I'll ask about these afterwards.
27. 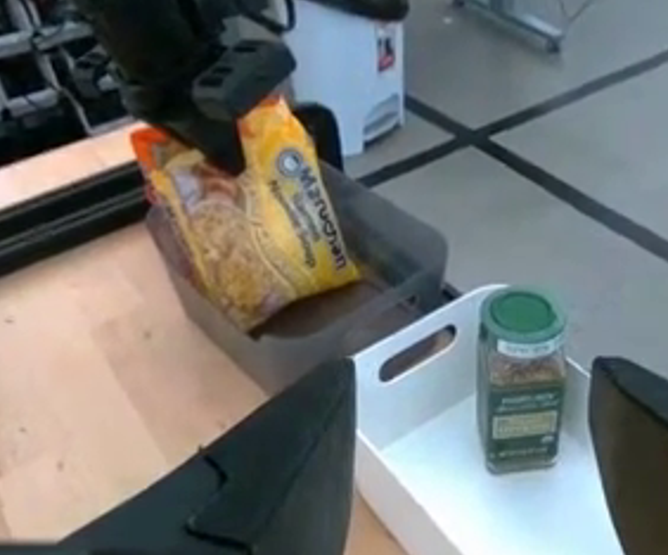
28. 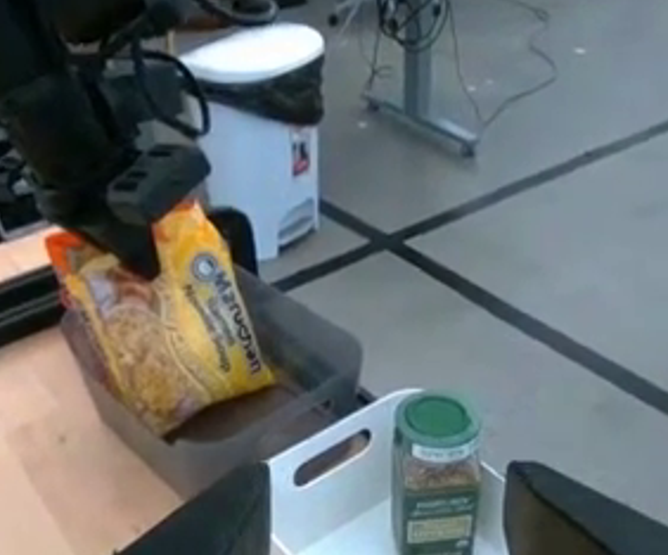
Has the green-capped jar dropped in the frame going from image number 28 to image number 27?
No.
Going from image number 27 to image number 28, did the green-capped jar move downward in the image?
Yes.
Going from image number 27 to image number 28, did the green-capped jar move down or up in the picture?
Down.
